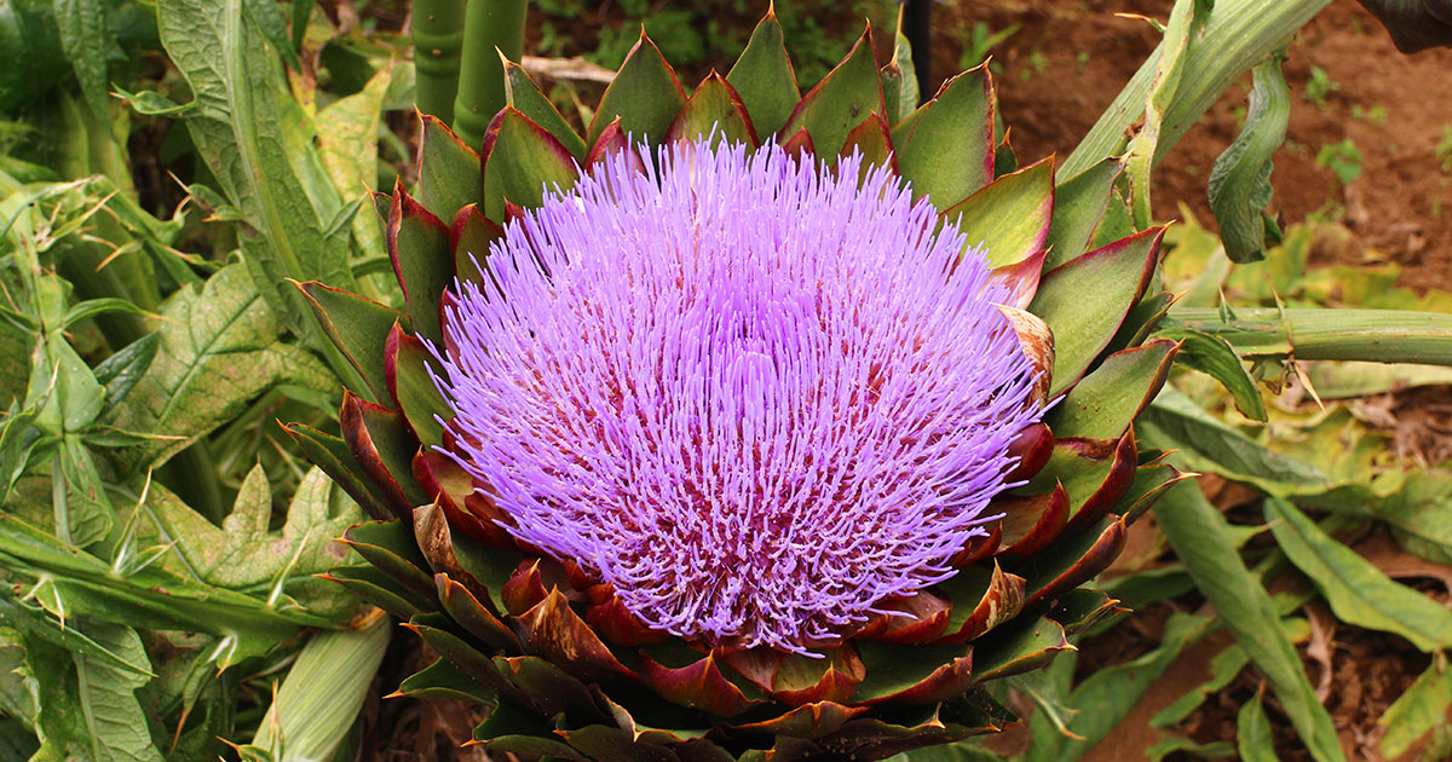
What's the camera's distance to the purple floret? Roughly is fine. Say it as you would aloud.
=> Nine inches.
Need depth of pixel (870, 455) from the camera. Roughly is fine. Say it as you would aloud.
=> Nine inches.
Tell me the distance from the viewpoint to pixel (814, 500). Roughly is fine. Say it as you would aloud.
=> Nine inches.
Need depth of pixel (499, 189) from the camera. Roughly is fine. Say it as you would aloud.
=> Ten inches.
